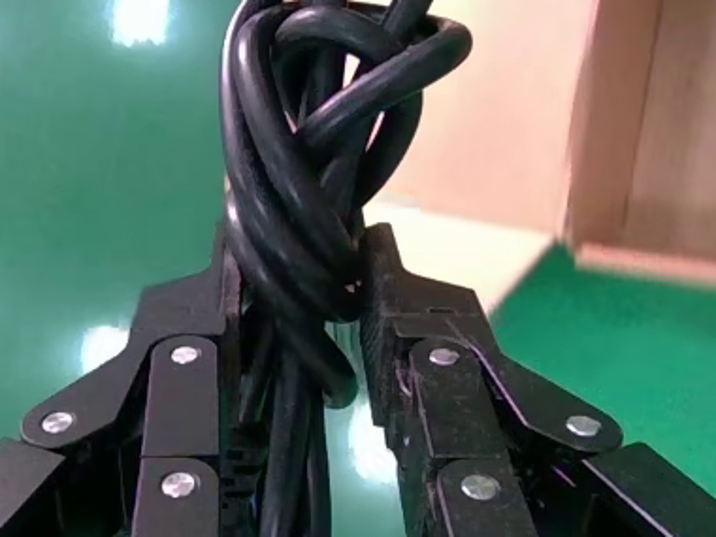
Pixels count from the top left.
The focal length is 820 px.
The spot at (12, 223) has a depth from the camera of 57.0 centimeters.
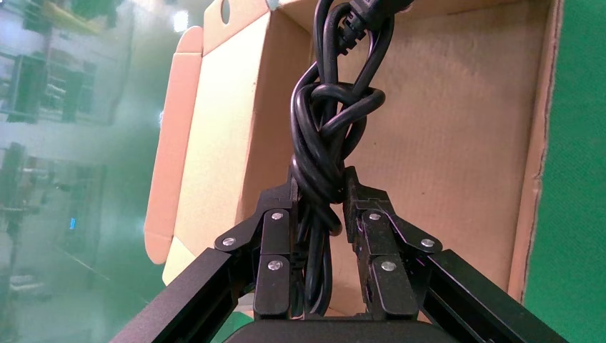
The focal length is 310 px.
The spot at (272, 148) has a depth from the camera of 24.9 centimeters.
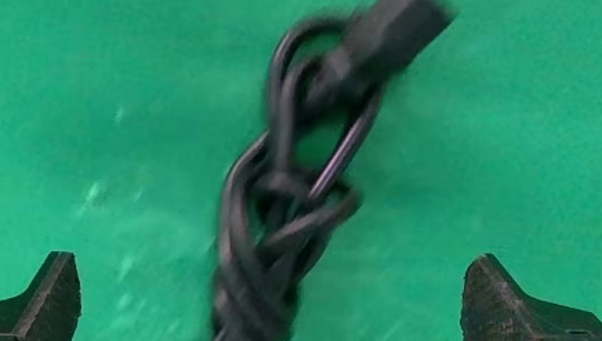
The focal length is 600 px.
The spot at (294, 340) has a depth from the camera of 22.7 centimeters.
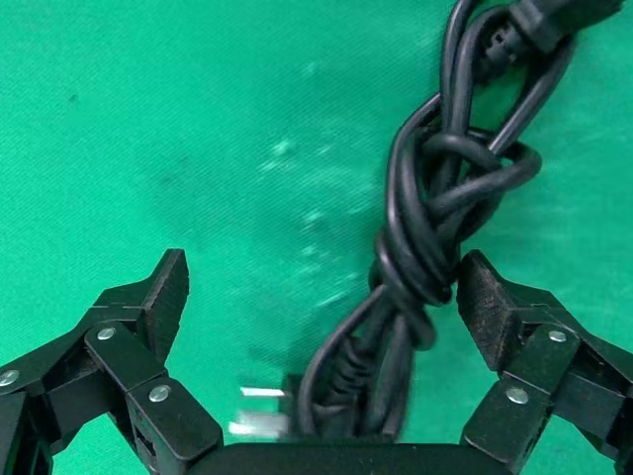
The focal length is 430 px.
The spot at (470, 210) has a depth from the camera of 14.7 centimeters.
